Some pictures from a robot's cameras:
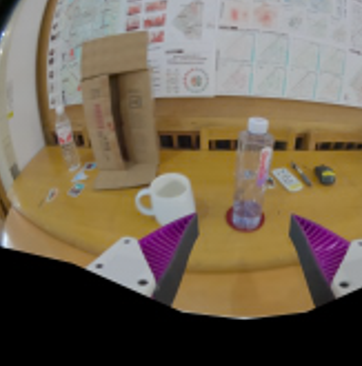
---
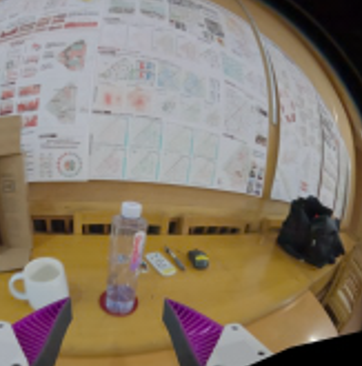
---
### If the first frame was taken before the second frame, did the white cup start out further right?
Yes

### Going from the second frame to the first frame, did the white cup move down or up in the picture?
Up

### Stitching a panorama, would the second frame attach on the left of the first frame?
No

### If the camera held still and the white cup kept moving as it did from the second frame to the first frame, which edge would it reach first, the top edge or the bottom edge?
The top edge

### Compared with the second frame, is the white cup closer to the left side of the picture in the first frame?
No

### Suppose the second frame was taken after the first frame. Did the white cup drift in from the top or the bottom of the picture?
The top

